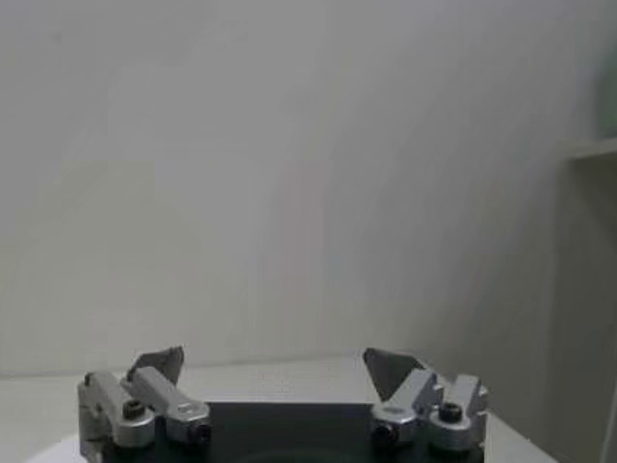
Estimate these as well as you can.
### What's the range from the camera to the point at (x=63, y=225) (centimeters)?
62.6

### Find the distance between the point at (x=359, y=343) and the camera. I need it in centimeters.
71.8

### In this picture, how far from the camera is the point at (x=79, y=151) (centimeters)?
62.7

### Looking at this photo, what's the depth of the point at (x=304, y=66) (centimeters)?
68.3

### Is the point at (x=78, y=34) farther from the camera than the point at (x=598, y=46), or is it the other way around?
point at (x=598, y=46)

